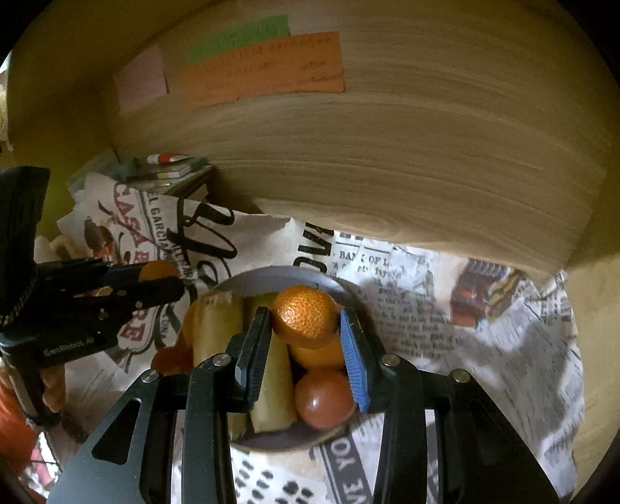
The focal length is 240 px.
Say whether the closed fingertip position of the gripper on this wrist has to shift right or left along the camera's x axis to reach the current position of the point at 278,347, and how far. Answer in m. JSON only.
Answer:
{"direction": "left", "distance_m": 0.019}

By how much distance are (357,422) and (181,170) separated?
1.103ft

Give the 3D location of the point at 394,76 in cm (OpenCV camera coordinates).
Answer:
(7.8, -15.5, 15.2)

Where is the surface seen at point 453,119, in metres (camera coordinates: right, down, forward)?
(0.132, -0.121, 0.155)

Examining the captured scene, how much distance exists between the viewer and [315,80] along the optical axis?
181mm

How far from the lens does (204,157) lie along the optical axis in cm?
29.2

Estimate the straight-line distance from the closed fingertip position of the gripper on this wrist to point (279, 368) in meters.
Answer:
0.055

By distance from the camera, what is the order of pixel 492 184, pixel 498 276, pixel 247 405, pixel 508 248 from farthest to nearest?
pixel 498 276, pixel 508 248, pixel 492 184, pixel 247 405

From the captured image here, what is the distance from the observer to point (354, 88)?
0.174 m

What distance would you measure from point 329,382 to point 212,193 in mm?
299

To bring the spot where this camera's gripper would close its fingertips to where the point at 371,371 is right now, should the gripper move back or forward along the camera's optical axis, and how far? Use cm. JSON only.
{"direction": "back", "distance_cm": 5.8}

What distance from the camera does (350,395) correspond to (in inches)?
5.55

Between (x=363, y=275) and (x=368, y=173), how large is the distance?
0.120m

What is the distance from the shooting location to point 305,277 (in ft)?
0.862

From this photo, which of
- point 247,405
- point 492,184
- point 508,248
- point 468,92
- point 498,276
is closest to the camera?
point 247,405

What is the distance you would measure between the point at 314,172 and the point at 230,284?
0.511ft

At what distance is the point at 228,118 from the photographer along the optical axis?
0.783 ft

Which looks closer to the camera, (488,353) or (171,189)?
(488,353)

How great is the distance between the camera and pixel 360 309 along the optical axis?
8.69 inches

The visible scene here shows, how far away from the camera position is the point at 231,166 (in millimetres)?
288

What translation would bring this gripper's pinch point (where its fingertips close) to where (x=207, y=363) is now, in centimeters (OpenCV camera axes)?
(-3.4, 0.0, -5.7)

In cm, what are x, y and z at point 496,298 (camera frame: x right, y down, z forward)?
(24.6, 5.3, 22.8)

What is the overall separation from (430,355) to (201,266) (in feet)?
0.919

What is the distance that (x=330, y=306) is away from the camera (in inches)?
4.50

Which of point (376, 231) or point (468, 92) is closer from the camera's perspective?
point (468, 92)

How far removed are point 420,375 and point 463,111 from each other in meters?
0.210

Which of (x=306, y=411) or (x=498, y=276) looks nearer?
(x=306, y=411)
